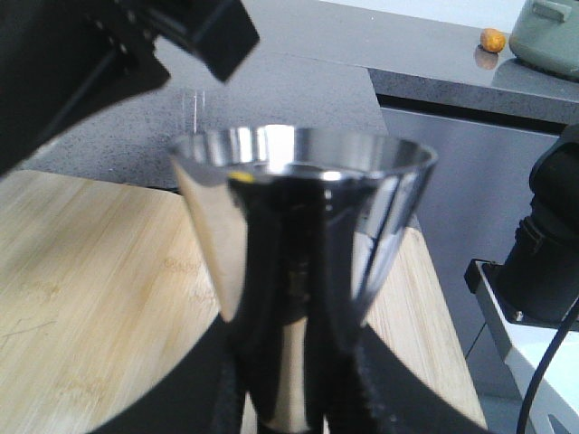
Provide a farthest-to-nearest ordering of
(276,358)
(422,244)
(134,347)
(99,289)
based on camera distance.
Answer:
(422,244) → (99,289) → (134,347) → (276,358)

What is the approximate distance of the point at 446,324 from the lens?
23.6 centimetres

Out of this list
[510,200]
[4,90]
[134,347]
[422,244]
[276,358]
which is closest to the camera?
[276,358]

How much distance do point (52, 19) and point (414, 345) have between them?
8.01 inches

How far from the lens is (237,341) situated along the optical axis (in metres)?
0.076

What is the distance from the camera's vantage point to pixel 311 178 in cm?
5.1

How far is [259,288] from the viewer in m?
0.064

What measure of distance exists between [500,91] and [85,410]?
74.9 cm

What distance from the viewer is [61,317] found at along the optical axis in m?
0.208

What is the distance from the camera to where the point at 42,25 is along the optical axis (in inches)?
5.51

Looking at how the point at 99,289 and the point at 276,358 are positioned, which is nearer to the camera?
the point at 276,358

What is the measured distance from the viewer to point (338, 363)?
77mm

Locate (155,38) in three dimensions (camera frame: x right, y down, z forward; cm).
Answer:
(-4.8, -5.7, 16.1)

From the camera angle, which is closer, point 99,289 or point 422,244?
point 99,289

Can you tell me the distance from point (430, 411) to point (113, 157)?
35.8 centimetres

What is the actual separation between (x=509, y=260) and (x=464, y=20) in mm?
1015

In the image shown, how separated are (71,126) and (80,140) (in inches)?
9.59

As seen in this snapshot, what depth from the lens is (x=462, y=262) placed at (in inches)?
36.76

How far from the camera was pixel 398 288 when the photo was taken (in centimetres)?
25.4

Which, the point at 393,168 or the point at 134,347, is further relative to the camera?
the point at 134,347

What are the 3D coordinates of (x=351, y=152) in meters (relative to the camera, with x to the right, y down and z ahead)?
(0.013, -0.010, 0.093)

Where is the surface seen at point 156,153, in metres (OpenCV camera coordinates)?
(-0.116, -0.040, 0.388)

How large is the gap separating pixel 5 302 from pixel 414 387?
0.210 m
